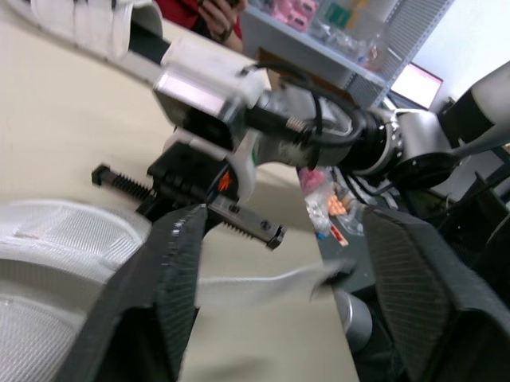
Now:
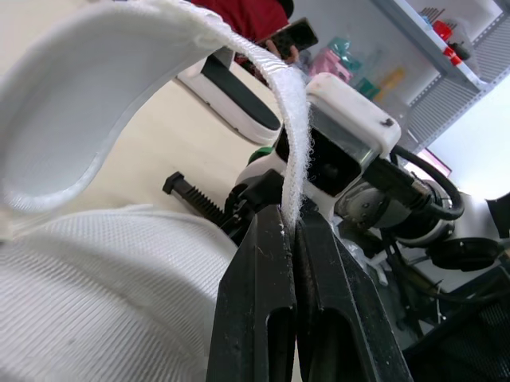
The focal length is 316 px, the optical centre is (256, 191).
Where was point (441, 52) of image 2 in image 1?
out of view
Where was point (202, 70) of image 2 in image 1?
[129, 46]
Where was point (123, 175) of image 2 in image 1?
[56, 177]
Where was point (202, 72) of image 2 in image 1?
[130, 48]
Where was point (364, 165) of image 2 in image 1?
[234, 122]
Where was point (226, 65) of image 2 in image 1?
[157, 33]
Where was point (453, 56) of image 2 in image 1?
out of view
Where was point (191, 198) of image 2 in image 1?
[118, 185]
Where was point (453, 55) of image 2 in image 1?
out of view
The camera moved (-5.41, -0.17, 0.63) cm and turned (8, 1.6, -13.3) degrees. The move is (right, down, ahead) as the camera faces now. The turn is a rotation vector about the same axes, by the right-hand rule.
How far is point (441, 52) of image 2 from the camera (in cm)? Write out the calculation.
In image 1: out of view, so can't triangulate
Estimated depth ≈ 122.4 cm
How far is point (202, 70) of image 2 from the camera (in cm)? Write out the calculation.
In image 1: (129, 46)
Lens distortion: small
Corrected for the turn = (129, 46) rotated by (-8, -1.6, 13.3) degrees = (157, 71)
Parallax in x = 157 − 202 = -45 px
Pixels from centre = 157 − 256 = -99 px
Depth = (focal length × move right − pixels from centre × move ahead) ÷ parallax = (316 × (-5.41) − (-99) × 0.63) ÷ (-45) = (-1709.56 − (-62.37)) ÷ (-45) = -1647.19 ÷ (-45) = 36.6 cm
